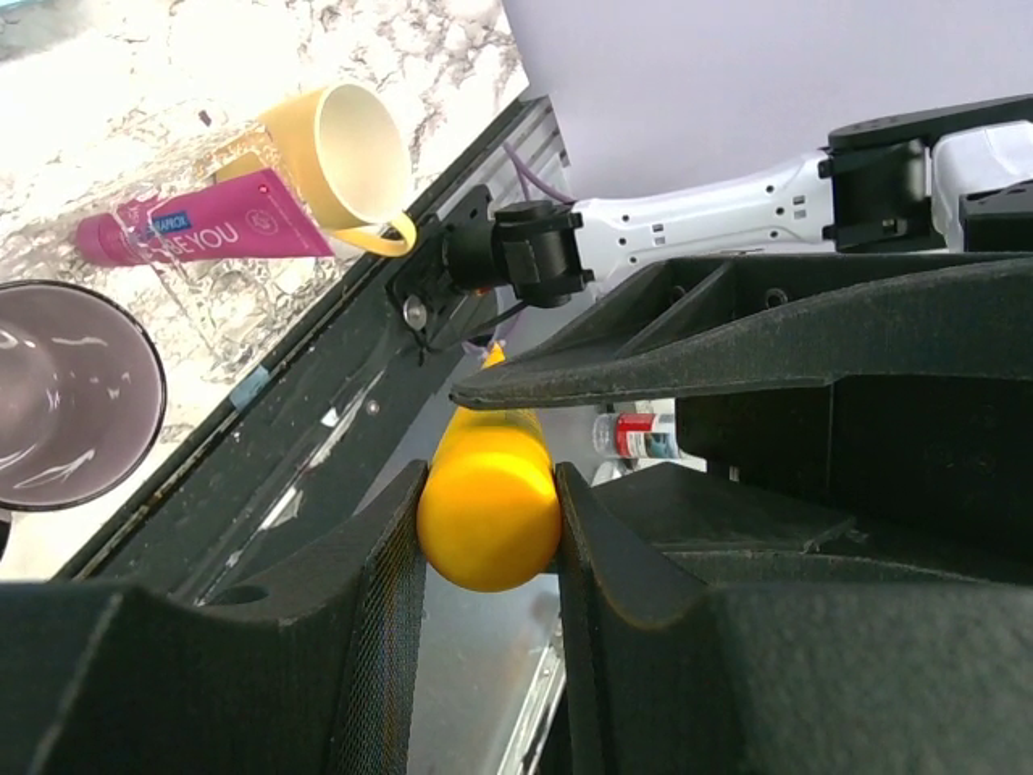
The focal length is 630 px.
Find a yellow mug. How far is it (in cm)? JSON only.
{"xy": [339, 141], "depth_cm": 39.4}
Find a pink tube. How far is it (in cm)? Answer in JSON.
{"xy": [249, 217], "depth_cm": 27.4}
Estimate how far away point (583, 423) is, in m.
0.89
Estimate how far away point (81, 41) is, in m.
0.33
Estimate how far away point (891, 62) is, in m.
0.65
